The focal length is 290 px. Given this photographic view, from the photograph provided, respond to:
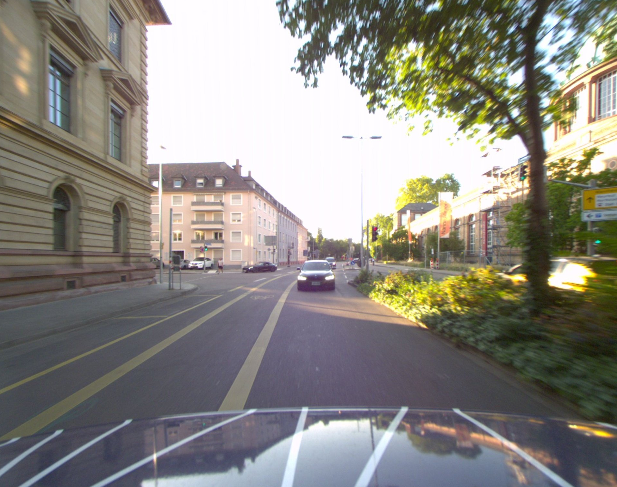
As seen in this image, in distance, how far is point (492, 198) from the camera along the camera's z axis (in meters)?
36.3

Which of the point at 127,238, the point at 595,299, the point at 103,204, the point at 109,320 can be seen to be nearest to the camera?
the point at 595,299

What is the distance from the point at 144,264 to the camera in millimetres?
16493

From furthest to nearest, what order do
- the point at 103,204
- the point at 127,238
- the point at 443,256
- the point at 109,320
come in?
the point at 443,256 > the point at 127,238 > the point at 103,204 > the point at 109,320

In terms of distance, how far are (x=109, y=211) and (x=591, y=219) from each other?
24.0 meters

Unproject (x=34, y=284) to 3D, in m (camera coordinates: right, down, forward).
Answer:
(-8.91, 1.33, 9.38)

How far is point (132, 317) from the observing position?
9194mm

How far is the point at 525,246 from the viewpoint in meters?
4.37

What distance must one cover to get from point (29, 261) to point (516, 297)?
13.3 m

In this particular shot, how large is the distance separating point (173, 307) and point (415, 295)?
8593 mm

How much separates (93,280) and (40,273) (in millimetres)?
2570

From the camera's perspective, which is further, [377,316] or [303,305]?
[303,305]

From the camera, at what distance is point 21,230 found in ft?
30.0

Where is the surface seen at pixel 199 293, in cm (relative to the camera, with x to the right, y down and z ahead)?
(-564, 261, 1494)

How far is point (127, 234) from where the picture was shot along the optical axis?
49.6 ft

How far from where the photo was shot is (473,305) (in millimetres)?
5785

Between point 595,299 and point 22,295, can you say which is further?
point 22,295

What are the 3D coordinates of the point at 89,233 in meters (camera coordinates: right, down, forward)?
(-9.08, -0.37, 12.13)

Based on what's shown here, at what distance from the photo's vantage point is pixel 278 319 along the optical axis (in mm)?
8104

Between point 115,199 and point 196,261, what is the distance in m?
24.4

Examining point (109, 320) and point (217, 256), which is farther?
point (217, 256)

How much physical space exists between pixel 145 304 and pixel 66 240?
4172 millimetres

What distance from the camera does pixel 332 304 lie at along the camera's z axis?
1047 centimetres
